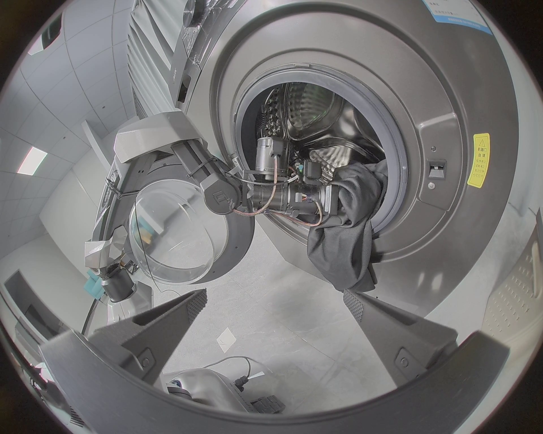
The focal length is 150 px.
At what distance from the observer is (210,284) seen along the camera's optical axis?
2.779ft

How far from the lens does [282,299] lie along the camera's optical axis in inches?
22.17

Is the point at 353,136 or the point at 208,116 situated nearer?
the point at 208,116

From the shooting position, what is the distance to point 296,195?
0.736 ft

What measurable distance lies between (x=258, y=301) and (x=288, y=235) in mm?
382

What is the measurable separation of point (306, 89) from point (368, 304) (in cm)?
52.2

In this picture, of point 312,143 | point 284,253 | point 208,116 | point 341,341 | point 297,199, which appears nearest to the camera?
point 297,199

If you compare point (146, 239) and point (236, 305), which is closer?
point (146, 239)

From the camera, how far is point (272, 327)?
0.49 m

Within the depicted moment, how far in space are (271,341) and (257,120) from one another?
684 mm

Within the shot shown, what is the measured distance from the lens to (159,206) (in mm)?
336

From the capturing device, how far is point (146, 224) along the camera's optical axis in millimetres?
339

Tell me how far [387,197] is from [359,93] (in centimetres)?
12.8

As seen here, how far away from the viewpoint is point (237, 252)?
1.490 ft

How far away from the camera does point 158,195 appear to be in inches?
12.69

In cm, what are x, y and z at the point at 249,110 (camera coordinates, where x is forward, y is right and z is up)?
(21.3, -3.8, 17.9)

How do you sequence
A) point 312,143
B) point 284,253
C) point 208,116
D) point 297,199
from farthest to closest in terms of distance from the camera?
point 284,253 > point 312,143 > point 208,116 > point 297,199

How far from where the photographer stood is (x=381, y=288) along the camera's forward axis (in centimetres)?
29.4

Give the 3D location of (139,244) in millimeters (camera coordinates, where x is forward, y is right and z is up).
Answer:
(348, -404, -86)

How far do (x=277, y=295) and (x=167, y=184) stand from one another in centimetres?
58.0

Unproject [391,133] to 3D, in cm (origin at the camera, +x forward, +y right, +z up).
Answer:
(10.9, 11.9, 8.3)

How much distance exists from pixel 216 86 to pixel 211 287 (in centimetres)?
97.0

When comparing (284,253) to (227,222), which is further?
(284,253)
